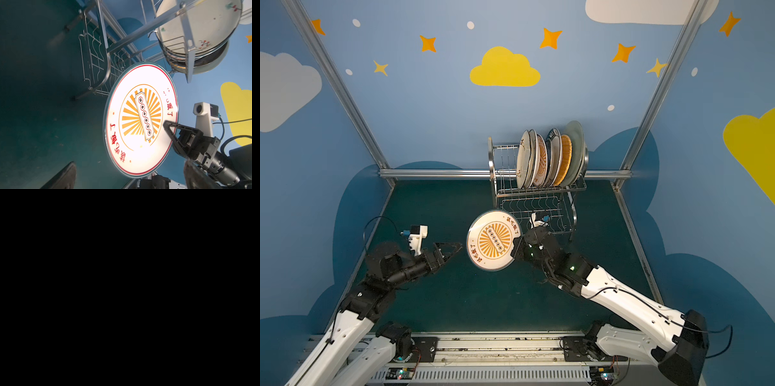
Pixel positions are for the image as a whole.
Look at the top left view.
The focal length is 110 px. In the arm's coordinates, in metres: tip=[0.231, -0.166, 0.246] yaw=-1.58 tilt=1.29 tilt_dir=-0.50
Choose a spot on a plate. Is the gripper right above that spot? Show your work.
Plate: at (140, 120)
Where the gripper would land: (22, 169)
Offset right in the image ~ 0.078 m
Offset up in the image ~ 0.070 m
Image right, in the arm's axes = (cos(yaw), sin(yaw)) = (cos(-1.58), sin(-1.58)) = (-0.009, -1.000)
Image up, in the arm's axes = (-sin(yaw), cos(yaw)) = (1.000, -0.009)
Move = offset right * image right + offset up * image up = 0.078 * (-0.009, -1.000) + 0.070 * (1.000, -0.009) = (0.069, -0.079) m
New position = tip + move = (0.231, -0.166) + (0.069, -0.079) = (0.300, -0.245) m
Distance to move = sqrt(0.069**2 + (-0.079)**2) = 0.105 m
Lined up (within 0.02 m)? 0.105 >= 0.02, so no
